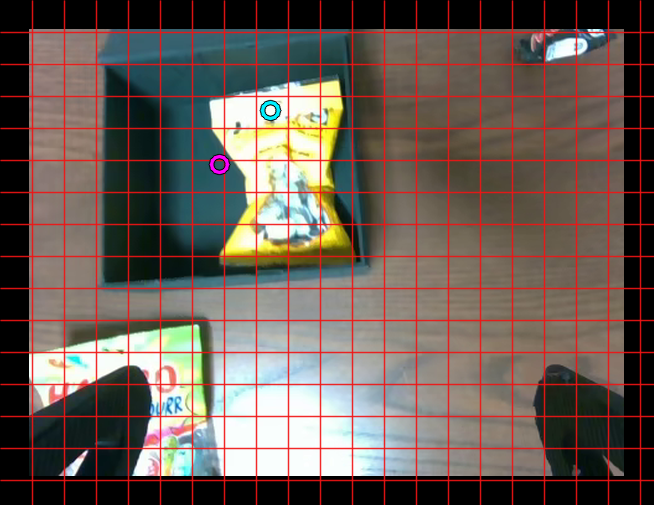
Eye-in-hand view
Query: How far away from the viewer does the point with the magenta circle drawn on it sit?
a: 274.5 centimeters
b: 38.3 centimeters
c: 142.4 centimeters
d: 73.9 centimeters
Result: b
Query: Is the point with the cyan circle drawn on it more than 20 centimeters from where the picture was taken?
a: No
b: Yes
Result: b
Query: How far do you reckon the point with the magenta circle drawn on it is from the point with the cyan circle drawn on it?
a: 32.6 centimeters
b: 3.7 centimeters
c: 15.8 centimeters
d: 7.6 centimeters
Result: d
